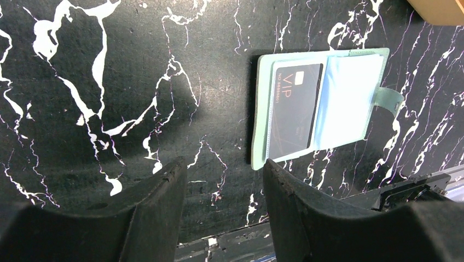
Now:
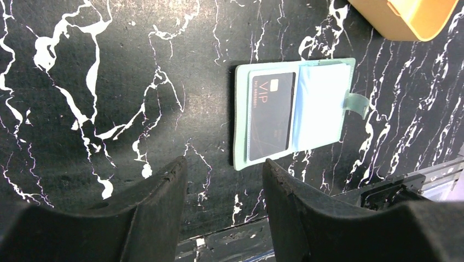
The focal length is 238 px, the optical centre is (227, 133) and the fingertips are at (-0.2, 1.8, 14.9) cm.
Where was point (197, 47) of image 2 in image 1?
[216, 34]
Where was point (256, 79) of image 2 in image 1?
[280, 72]
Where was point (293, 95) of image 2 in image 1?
[318, 89]
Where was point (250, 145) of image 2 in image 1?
[270, 143]
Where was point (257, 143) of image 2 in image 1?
[278, 141]
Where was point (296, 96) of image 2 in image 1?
[322, 90]
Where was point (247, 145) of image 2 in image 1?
[267, 143]
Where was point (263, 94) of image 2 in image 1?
[287, 88]
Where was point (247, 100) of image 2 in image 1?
[269, 94]
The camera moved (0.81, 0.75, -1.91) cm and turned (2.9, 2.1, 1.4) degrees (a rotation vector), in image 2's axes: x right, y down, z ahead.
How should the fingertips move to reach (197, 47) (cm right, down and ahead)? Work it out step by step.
Same point in image 1: (216, 34)
Lens distortion: small
Corrected for the turn = (216, 34) rotated by (-2.9, -2.1, -1.4) degrees = (205, 48)
Disparity in x = 205 − 197 = 8 px, too small to triangulate
Depth ≈ 18.9 cm
Right of the camera = (x − centre x) × depth / focal length = (197 − 227) × 18.9 / 238 = -2.4 cm
Down from the camera = (y − centre y) × depth / focal length = (47 − 133) × 18.9 / 238 = -6.8 cm
Offset = (right, down, depth) − fingertips = (-2.4, -6.8, 18.9) − (-0.2, 1.8, 14.9) = (-2.2, -8.6, 4.0) cm
Between the fingers? no
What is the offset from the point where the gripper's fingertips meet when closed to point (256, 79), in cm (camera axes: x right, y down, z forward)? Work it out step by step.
Same point in image 1: (280, 72)
Lens distortion: small
Corrected for the turn = (280, 72) rotated by (-2.9, -2.1, -1.4) degrees = (269, 84)
Disparity in x = 269 − 256 = 13 px
Pixels from centre = 269 − 227 = 42 px
Depth = (focal length × move right − pixels from centre × move ahead) / disparity = (238 × 0.81 − 42 × (-1.91)) / 13 = (192.78 − (-80.22)) / 13 = 273 / 13 = 21.0 cm
Right of the camera = (x − centre x) × depth / focal length = (256 − 227) × 21.0 / 238 = 2.6 cm
Down from the camera = (y − centre y) × depth / focal length = (79 − 133) × 21.0 / 238 = -4.8 cm
Offset = (right, down, depth) − fingertips = (2.6, -4.8, 21.0) − (-0.2, 1.8, 14.9) = (2.8, -6.6, 6.1) cm
Between the fingers? no
